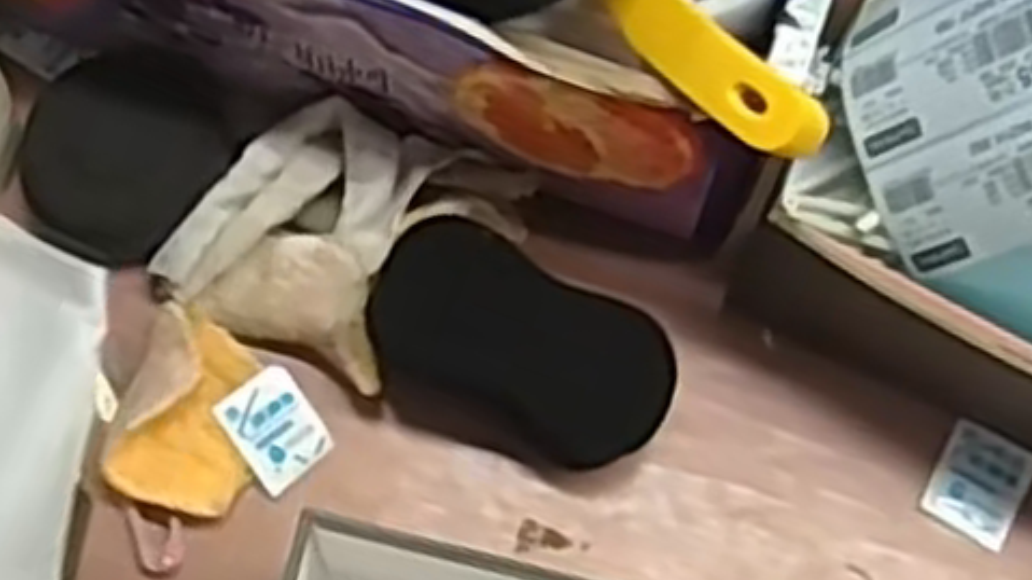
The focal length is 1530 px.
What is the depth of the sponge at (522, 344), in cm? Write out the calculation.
Edges: (377, 281), (668, 417)
Actual span ≈ 13.2 cm
Apparent span = √((668 - 377)² + (417 - 281)²) = 321 px
Depth = focal length · actual span / apparent span = 1530 · 13.2 / 321 = 62.9 cm
